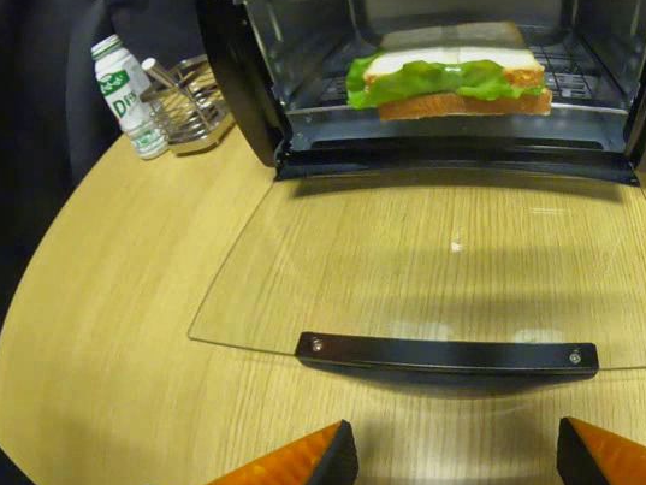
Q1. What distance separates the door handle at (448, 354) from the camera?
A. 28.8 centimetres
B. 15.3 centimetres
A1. B.

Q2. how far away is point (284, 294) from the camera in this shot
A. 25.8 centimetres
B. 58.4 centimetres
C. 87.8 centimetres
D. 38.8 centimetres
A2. A.

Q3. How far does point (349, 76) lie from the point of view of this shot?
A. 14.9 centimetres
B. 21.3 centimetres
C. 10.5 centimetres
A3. B.

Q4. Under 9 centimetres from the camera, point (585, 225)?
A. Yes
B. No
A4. B.

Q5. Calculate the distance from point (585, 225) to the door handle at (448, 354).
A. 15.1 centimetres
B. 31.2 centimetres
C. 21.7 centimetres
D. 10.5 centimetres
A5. A.

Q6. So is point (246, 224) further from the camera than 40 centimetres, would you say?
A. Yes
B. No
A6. B.

